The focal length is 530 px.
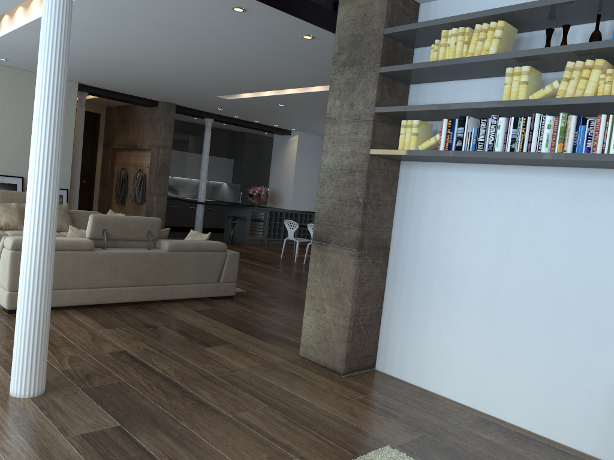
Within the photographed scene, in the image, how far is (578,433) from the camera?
3290mm

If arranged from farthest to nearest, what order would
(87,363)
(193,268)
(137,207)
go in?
(137,207), (193,268), (87,363)

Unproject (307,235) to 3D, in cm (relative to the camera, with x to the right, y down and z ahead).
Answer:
(3, 16, 1480)

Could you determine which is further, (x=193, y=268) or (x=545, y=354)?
(x=193, y=268)

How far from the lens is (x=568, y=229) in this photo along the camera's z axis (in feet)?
11.1

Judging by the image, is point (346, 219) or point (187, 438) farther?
point (346, 219)

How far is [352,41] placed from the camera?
166 inches

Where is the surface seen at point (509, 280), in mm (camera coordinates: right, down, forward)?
(1385, 343, 3638)

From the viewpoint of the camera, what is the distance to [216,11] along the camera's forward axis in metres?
4.98

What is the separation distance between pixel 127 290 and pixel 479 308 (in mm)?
3595

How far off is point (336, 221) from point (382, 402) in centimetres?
141

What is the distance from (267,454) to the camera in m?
2.80

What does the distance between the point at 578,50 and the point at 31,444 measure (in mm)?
3579

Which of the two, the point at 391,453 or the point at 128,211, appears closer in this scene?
the point at 391,453

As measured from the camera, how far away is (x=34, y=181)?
10.1ft

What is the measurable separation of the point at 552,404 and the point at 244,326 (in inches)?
116

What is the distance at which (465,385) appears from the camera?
151 inches

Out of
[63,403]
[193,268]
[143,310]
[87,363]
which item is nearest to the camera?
[63,403]

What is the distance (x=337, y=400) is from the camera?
3664mm

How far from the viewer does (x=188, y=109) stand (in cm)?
1189

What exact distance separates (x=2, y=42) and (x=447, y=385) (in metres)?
7.27

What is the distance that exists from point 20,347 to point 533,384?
322 centimetres

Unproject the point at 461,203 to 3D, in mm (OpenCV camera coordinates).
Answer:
(1138, -197, 3919)
